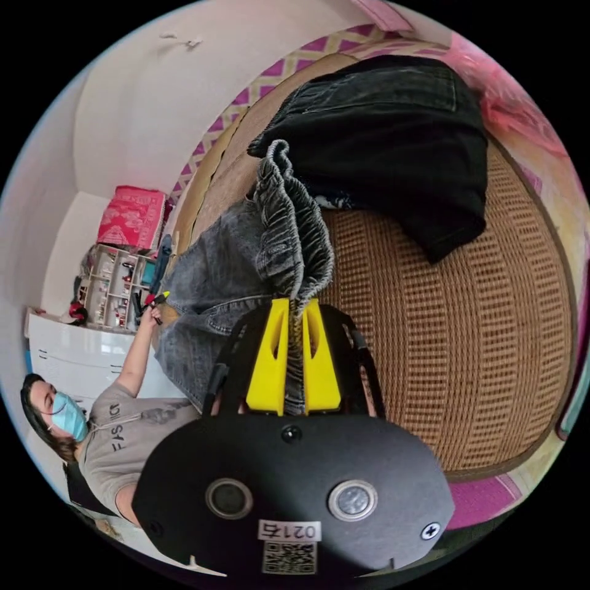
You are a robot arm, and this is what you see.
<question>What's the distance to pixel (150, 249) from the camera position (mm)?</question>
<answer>about 2382 millimetres</answer>
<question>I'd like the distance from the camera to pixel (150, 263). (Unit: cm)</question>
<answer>about 264 centimetres</answer>
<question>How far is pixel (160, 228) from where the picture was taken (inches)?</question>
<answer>about 98 inches</answer>
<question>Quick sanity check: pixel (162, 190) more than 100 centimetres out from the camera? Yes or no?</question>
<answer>yes</answer>
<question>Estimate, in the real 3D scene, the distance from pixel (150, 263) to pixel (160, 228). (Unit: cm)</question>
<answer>about 70 centimetres</answer>
